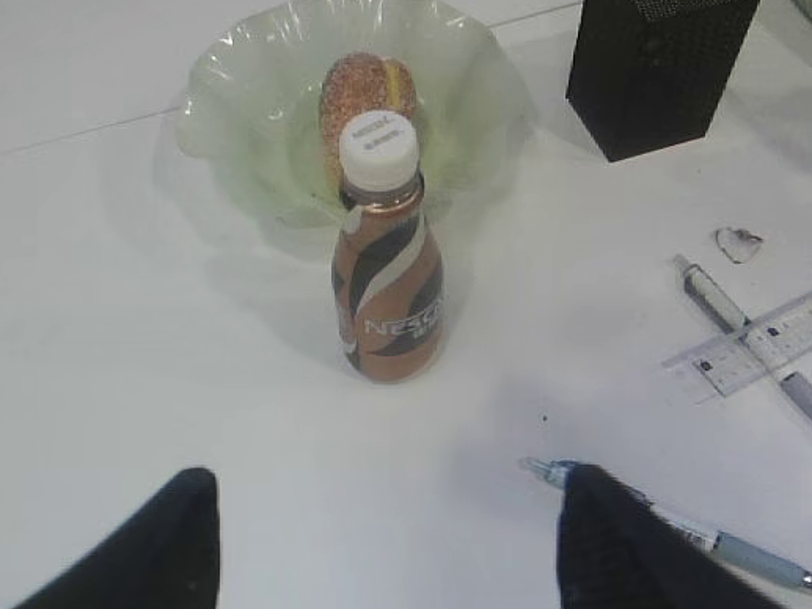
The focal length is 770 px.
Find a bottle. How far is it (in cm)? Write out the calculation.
Location: (385, 261)
Edge pixels: (336, 245), (435, 245)
Size in pixels = 435 - 336 = 99 px
Actual size ≈ 4.7 cm
Depth = focal length * actual size / size in pixels = 770 * 4.7 / 99 = 36.6 cm
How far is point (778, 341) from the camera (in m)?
0.434
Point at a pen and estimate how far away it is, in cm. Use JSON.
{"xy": [724, 547], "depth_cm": 36.9}
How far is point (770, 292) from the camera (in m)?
0.454
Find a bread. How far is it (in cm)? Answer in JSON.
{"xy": [362, 83], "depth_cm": 47.5}
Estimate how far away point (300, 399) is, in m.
0.432
